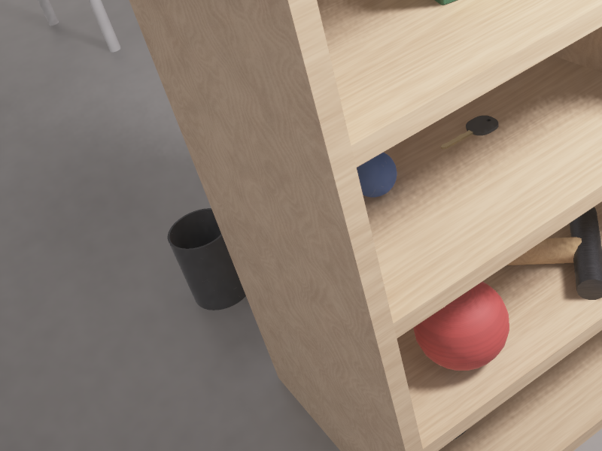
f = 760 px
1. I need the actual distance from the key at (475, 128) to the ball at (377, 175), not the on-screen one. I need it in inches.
5 inches
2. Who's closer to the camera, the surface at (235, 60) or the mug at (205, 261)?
the surface at (235, 60)
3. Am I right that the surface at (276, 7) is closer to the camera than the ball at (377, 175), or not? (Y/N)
Y
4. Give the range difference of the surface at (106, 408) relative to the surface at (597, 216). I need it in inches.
7 inches
